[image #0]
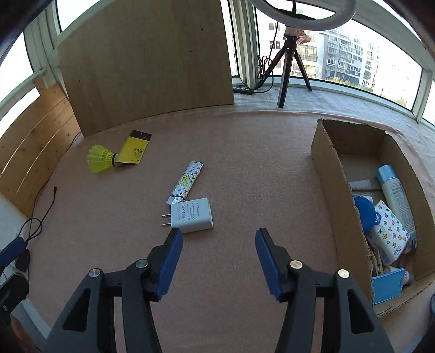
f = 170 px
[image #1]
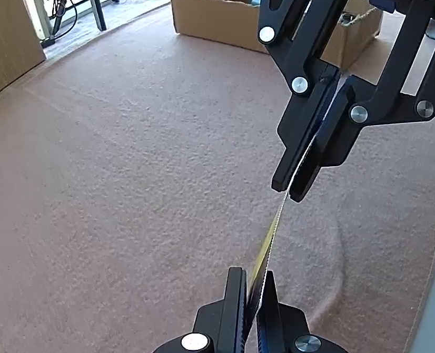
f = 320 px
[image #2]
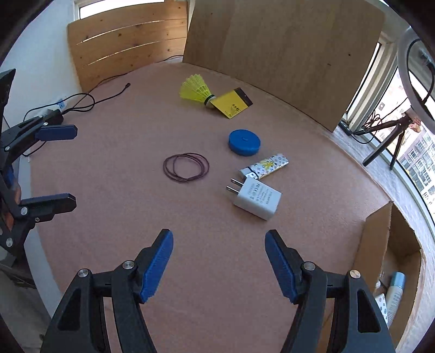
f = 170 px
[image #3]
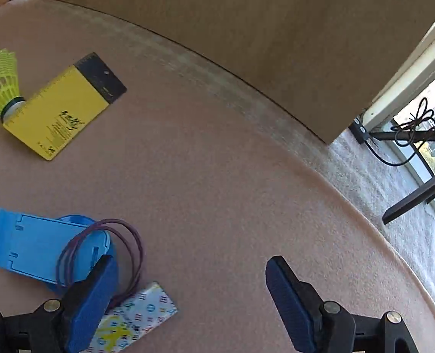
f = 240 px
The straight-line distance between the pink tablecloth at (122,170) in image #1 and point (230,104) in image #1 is 120mm.
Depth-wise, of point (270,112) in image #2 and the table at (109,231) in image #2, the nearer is the table at (109,231) in image #2.
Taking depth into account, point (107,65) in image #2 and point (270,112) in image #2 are 519mm apart.
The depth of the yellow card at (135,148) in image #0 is 306mm.
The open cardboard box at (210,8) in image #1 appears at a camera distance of 368mm.
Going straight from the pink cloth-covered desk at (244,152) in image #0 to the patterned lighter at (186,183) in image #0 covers 107mm.
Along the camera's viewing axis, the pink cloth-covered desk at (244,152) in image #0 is 265mm out.
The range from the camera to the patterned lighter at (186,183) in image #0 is 232mm.
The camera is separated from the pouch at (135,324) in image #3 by 105mm.
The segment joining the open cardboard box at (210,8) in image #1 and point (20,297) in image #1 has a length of 368mm.
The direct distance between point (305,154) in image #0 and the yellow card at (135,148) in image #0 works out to 321mm.
